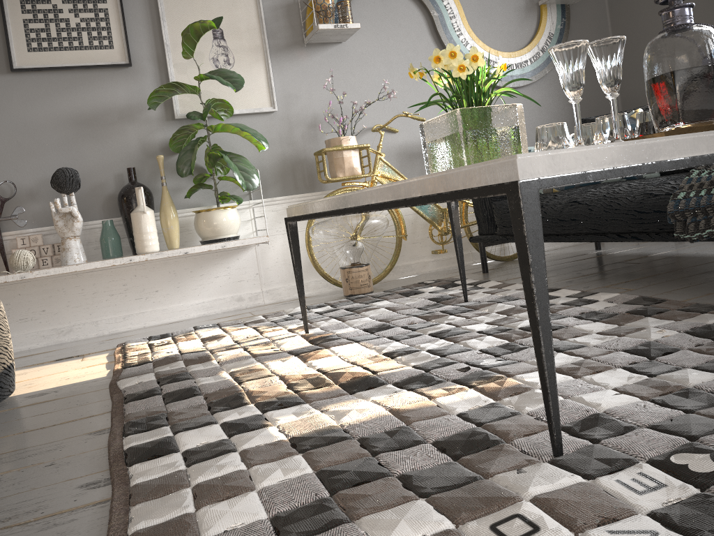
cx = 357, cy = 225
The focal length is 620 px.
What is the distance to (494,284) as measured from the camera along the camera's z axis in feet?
9.49

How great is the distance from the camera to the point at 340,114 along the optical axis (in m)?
3.75

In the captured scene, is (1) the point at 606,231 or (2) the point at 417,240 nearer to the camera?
(1) the point at 606,231

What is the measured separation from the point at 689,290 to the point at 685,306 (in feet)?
1.11

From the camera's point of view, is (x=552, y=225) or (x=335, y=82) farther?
(x=335, y=82)

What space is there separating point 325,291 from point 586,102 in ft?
7.75

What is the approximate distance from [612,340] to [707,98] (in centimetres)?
69

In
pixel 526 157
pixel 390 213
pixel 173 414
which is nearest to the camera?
pixel 526 157

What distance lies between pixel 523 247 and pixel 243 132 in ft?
8.16

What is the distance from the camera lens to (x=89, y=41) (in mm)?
3235

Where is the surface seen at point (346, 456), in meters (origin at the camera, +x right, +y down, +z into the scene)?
(-0.02, 0.41, 1.10)

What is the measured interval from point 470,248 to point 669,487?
323 centimetres

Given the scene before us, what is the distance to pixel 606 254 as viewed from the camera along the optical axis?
11.7 ft

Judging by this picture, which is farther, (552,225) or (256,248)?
(256,248)

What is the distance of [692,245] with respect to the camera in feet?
11.2

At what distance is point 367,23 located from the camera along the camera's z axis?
12.6 feet

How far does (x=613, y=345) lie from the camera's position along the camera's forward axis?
1.60 meters

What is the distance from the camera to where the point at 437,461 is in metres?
1.04

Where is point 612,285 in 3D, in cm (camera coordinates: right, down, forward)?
(105, 25, 255)

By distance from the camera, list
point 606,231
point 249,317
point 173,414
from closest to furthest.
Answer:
1. point 173,414
2. point 606,231
3. point 249,317

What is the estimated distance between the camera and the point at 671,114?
129 centimetres

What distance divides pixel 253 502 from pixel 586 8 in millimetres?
4420

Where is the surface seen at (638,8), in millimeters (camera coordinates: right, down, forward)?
(1948, -1506, 4271)
